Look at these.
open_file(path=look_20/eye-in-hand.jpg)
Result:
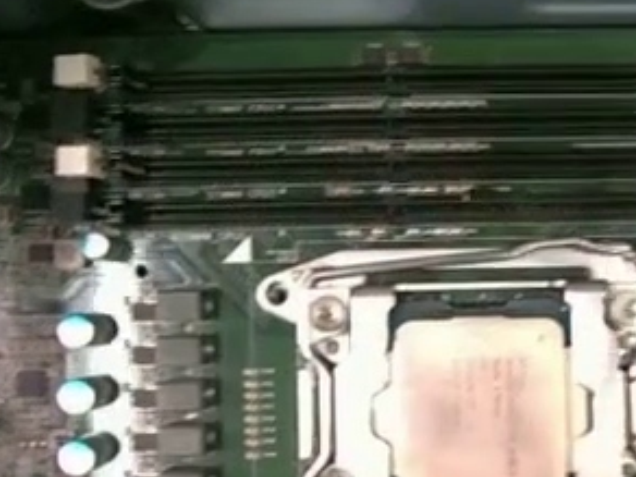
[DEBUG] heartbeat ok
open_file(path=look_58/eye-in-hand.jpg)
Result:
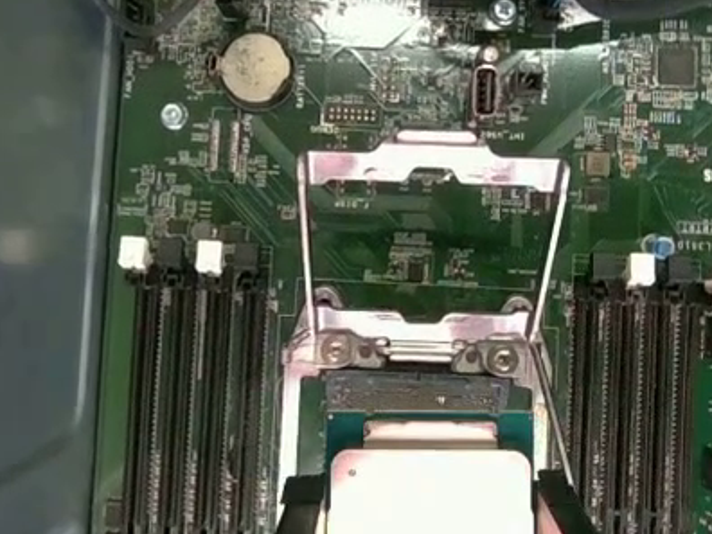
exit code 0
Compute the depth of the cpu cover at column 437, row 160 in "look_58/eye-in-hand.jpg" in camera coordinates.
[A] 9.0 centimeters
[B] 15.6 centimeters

B

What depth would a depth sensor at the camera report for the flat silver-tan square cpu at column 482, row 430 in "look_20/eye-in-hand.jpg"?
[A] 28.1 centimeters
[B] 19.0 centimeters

B

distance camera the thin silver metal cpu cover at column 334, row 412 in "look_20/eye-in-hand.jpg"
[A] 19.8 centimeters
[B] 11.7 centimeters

A

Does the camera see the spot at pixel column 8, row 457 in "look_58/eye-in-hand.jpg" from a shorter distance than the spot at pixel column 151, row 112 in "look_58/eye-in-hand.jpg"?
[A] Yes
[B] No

A

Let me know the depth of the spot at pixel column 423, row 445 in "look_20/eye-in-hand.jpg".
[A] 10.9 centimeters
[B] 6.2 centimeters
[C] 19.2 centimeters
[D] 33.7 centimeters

C

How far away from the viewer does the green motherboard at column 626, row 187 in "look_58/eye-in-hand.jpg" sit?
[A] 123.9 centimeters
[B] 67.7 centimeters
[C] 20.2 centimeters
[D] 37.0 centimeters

C

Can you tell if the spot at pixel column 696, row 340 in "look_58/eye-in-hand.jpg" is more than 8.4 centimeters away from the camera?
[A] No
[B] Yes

B

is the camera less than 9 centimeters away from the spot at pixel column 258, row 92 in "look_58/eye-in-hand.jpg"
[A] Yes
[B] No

B

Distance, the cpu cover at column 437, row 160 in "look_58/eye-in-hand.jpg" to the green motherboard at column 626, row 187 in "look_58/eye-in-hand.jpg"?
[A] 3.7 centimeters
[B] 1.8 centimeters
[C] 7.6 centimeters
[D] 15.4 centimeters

C

